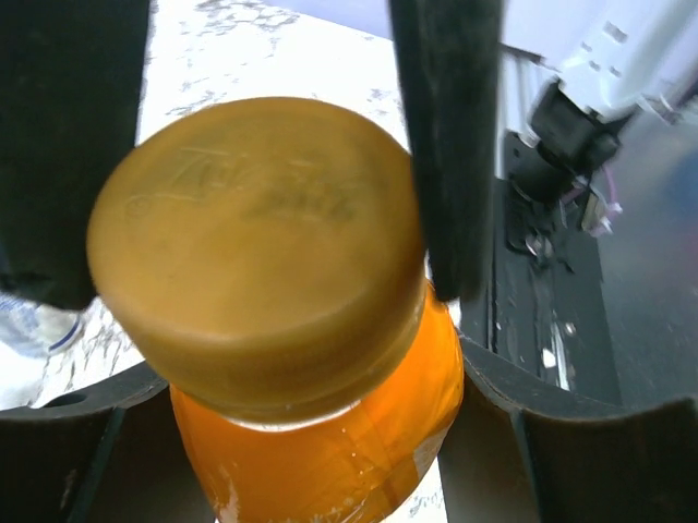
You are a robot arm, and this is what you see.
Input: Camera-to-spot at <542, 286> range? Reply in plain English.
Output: About 45.2 centimetres from the camera.
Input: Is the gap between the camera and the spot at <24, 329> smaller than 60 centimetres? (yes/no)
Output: Yes
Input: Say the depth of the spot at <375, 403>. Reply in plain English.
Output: Approximately 6.6 centimetres.
